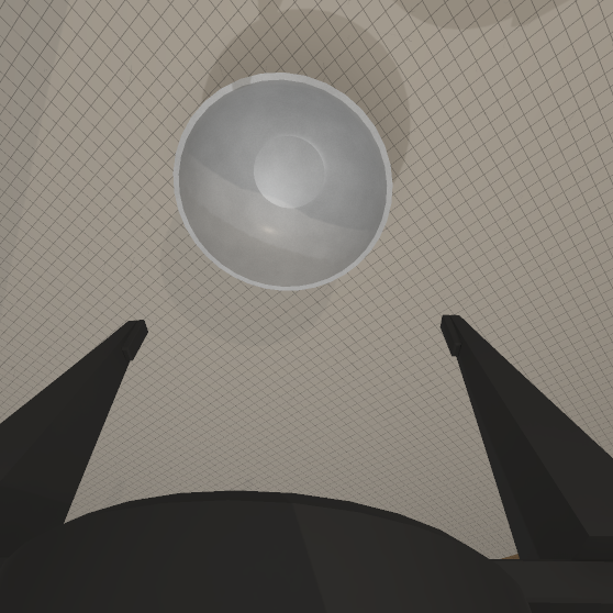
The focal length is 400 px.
Q1. If I'm looking through this camera, how far away is the spot at (192, 485) in cm? Just the number.
A1. 46.6

Q2. The bowl located at (282, 181) — depth in cm? Just the number.
A2. 26.4

Q3. what is distance of the spot at (567, 48) to the camera
In cm, please. Just the number.
A3. 22.1

